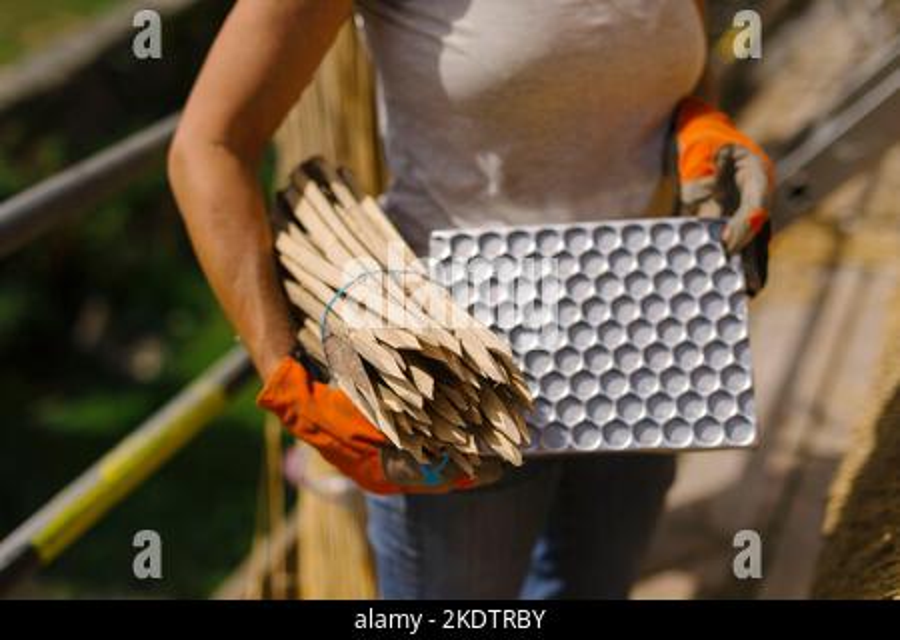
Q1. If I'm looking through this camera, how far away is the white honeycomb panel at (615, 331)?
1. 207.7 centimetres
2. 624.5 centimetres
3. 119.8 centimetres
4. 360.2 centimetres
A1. 1

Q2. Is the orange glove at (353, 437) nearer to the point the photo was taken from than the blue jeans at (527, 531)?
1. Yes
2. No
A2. 1

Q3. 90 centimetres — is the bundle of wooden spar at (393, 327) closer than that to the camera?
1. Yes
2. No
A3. 2

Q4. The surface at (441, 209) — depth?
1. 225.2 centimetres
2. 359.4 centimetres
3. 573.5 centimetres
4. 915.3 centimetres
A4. 1

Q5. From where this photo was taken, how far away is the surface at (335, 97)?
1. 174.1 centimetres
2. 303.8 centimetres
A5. 2

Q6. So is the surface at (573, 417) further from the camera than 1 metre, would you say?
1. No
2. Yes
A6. 2

